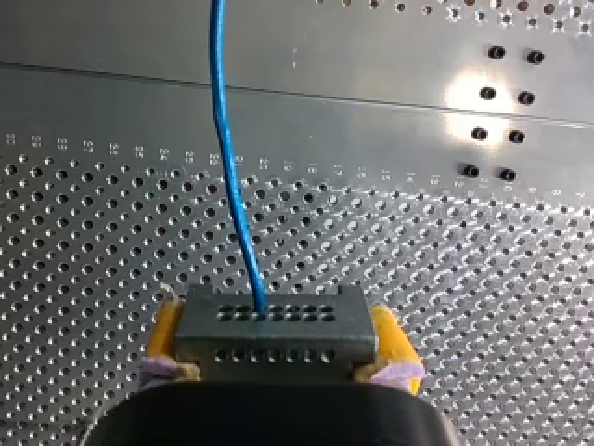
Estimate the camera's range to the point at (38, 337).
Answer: 481 mm.
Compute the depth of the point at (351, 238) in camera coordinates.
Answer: Close to 472 mm.
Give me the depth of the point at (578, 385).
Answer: The camera is 525 mm from the point at (578, 385).
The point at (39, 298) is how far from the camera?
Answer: About 471 mm from the camera.
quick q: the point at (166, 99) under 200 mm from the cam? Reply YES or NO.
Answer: NO
